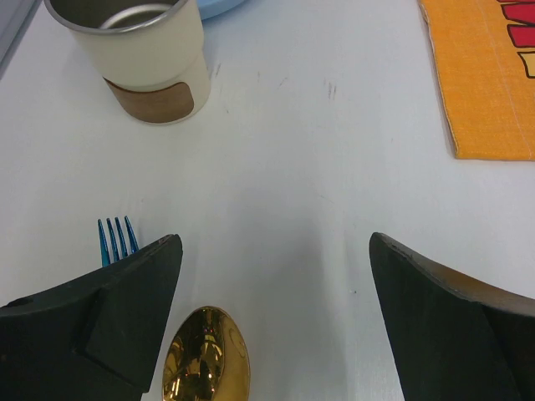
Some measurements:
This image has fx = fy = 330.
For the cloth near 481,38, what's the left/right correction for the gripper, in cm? Right by 16.6 cm
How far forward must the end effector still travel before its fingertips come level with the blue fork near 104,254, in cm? About 1.7 cm
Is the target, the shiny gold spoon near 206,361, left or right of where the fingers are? Left
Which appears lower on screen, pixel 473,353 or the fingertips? Pixel 473,353
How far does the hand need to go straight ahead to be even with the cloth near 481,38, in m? About 0.188 m
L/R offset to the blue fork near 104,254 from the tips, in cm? Left by 9.9 cm
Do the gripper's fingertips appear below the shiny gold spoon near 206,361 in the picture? No
